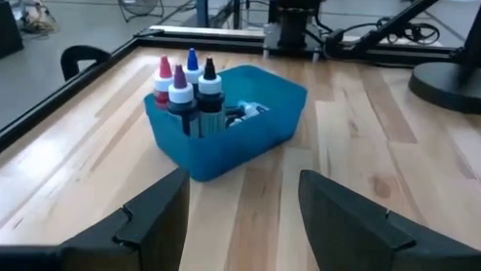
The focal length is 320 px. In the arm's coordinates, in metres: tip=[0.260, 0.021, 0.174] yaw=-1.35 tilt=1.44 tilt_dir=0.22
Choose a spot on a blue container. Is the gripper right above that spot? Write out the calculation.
Blue container: pixel (209, 155)
Where the gripper would land: below the picture
Gap right in the picture ≈ -0.023 m
Gap up in the picture ≈ 0.199 m
Picture right, in the arm's axes = (cos(yaw), sin(yaw)) = (cos(-1.35), sin(-1.35)) = (0.219, -0.976)
Picture up, in the arm's axes = (-sin(yaw), cos(yaw)) = (0.976, 0.219)
Move = gap right × picture right + gap up × picture up = -0.023 × (0.219, -0.976) + 0.199 × (0.976, 0.219) = (0.189, 0.066) m
Target = tip + move = (0.260, 0.021) + (0.189, 0.066) = (0.449, 0.087) m
Distance to move = √(0.189² + 0.066²) = 0.200 m
Lined up (within 0.02 m)? 0.200 ≥ 0.02, so no
